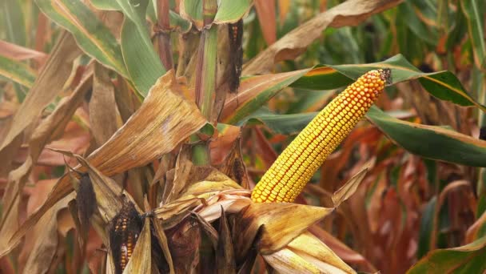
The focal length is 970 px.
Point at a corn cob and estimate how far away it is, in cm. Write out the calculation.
Position in the image: (319, 139)
Edge pixels: (260, 202), (386, 69)
Span in the image = sqrt((386 - 260)^2 + (202 - 69)^2) = 183 px
True span: about 17.6 cm
Depth = focal length * true span / span in the image = 970 * 17.6 / 183 = 93.3 cm
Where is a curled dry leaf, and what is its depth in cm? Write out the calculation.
Position in the image: (136, 139)
Edge pixels: (8, 245), (185, 101)
Span in the image = sqrt((185 - 8)^2 + (245 - 101)^2) = 228 px
True span: about 23.1 cm
Depth = focal length * true span / span in the image = 970 * 23.1 / 228 = 98.3 cm
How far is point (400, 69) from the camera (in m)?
1.109
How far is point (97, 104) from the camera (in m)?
1.123
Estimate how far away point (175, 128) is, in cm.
98.0
